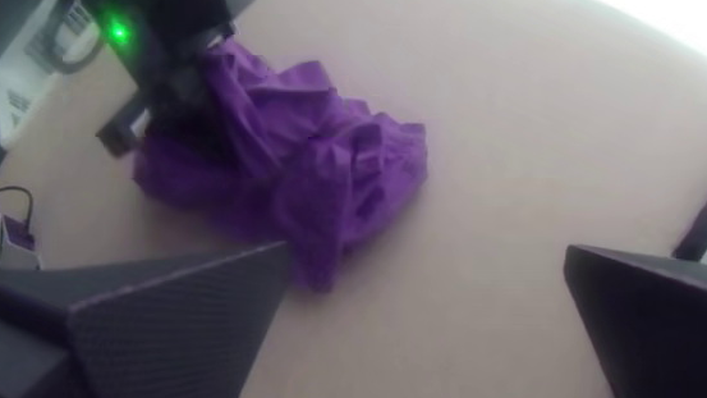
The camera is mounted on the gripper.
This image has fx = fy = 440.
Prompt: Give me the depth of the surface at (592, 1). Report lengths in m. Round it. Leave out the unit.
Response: 0.36

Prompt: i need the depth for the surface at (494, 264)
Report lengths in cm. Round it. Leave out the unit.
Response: 31

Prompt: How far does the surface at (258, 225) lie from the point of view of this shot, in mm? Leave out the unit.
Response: 359

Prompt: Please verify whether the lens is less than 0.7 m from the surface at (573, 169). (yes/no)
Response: yes

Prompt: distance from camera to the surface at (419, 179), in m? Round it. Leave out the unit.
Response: 0.34

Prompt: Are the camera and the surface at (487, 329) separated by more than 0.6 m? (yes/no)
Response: no

